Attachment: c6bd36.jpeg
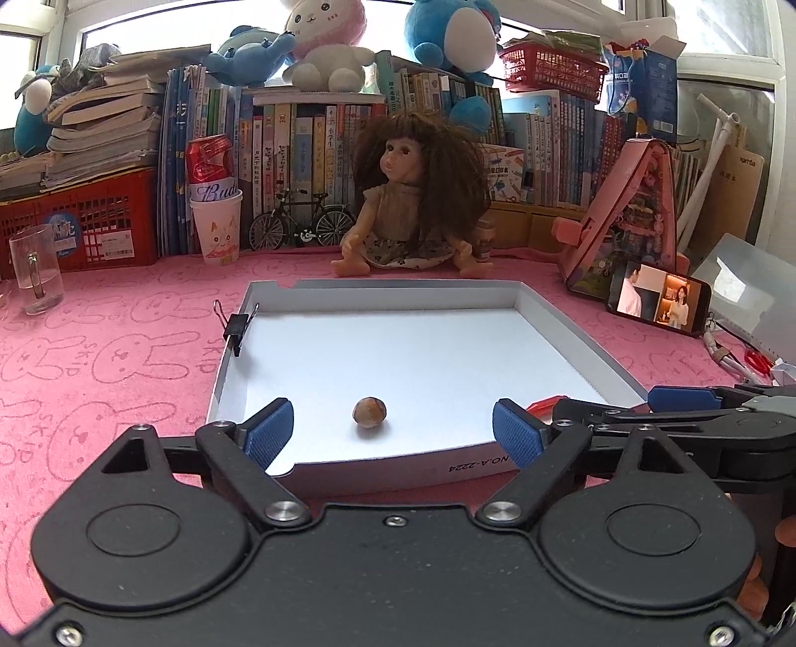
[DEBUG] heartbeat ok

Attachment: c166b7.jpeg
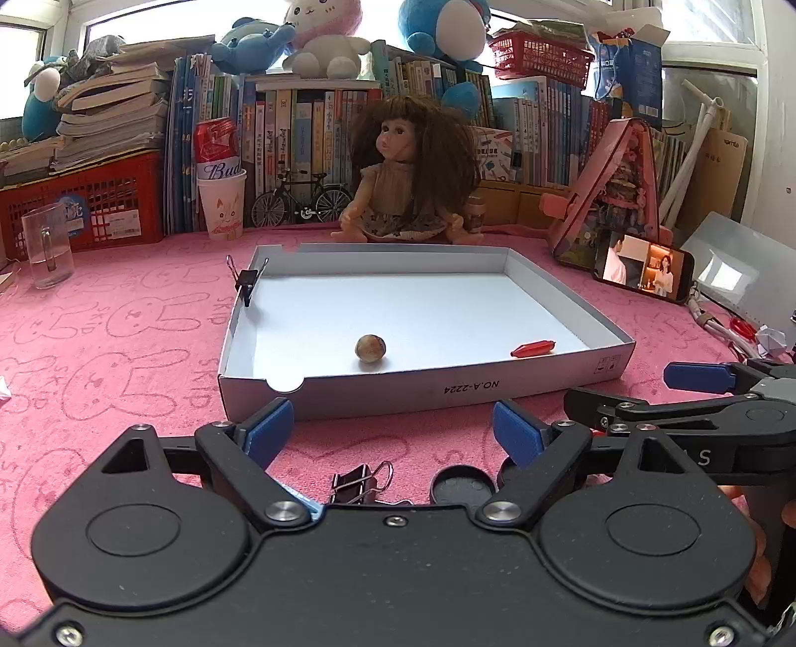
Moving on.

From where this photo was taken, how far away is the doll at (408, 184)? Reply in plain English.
The camera is 513 millimetres from the doll at (408, 184).
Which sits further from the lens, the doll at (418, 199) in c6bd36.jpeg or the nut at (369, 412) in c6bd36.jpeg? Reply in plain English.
the doll
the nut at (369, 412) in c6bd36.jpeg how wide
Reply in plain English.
About 21 millimetres.
